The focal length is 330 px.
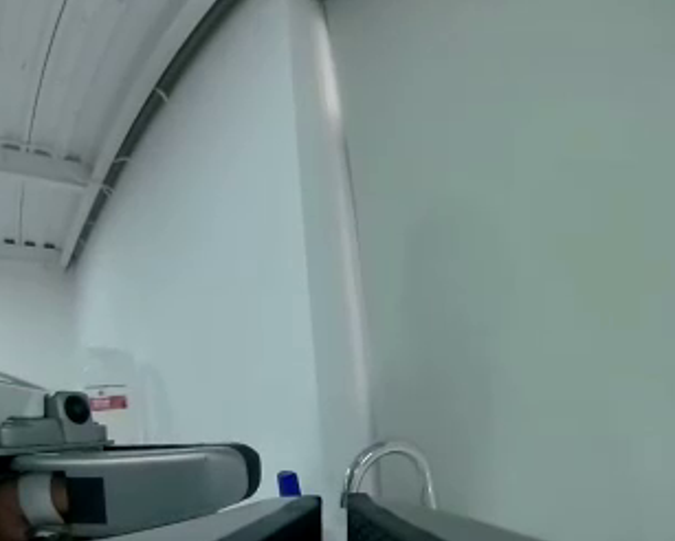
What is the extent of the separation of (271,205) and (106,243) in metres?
2.05

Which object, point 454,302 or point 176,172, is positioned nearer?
point 454,302

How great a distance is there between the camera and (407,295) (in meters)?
0.72

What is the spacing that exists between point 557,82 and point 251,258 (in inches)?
31.43

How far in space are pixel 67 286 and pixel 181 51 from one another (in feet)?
10.64

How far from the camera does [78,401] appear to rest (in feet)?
0.45

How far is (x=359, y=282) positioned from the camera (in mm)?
812

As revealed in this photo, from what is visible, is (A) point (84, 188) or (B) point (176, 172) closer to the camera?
(B) point (176, 172)

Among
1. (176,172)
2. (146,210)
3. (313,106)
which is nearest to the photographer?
(313,106)

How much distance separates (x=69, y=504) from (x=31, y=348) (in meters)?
4.32

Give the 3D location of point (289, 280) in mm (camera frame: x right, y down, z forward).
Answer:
(-107, 21, 732)

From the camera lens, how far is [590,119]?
0.54 meters

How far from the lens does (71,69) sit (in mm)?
1505

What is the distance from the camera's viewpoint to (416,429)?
2.080ft

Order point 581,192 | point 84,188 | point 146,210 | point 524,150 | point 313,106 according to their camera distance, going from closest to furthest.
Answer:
1. point 581,192
2. point 524,150
3. point 313,106
4. point 146,210
5. point 84,188

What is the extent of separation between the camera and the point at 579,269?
1.675 feet

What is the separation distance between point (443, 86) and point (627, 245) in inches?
21.41

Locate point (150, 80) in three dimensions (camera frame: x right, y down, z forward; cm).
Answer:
(-96.2, -103.9, 155.1)

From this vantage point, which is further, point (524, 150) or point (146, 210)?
point (146, 210)

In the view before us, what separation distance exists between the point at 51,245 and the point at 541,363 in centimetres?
472.6

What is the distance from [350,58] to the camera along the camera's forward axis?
3.287ft

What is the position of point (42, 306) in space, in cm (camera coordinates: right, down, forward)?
(-338.4, 28.0, 305.5)

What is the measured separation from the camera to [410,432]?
2.107ft
